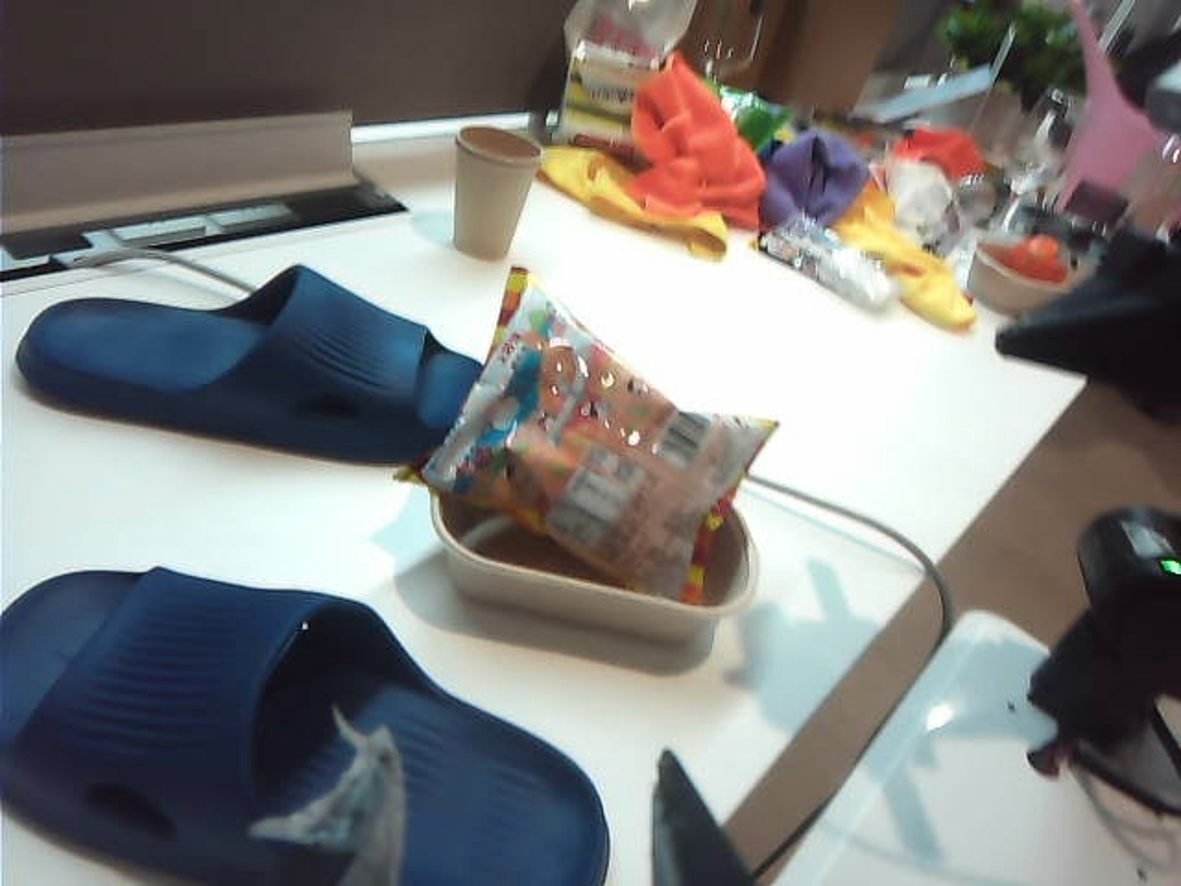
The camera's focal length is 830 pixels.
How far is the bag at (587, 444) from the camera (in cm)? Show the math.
Real size ≈ 14.7 cm
Endpoints: (476, 381), (710, 514)
Size in the image = √((710 − 476)² + (514 − 381)²) = 269 px
Distance = focal length × real size / size in the image = 830 × 14.7 / 269 = 45.4 cm
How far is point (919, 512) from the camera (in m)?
0.65
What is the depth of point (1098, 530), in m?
0.49
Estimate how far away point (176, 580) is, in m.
0.37
